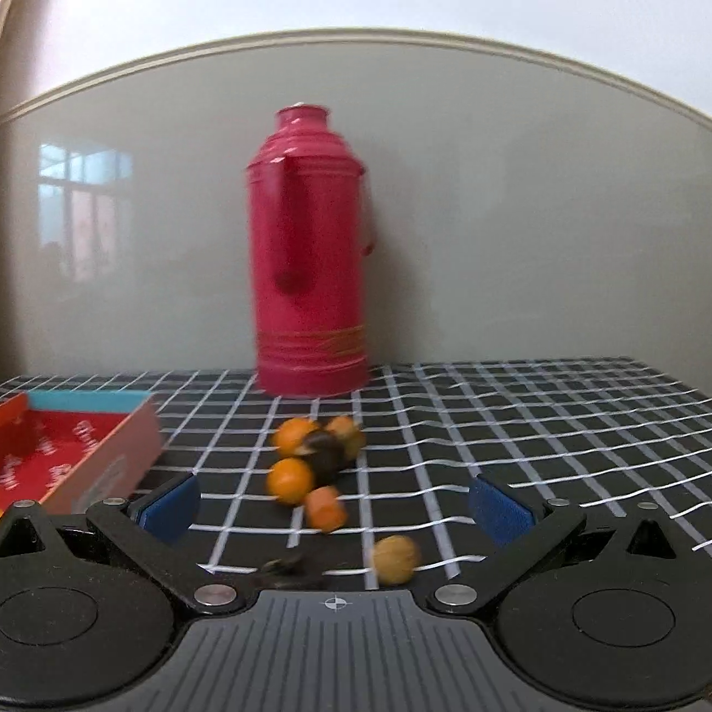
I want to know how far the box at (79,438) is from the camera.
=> Approx. 349 millimetres
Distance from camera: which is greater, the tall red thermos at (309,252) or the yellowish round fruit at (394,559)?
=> The tall red thermos
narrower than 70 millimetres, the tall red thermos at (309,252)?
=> No
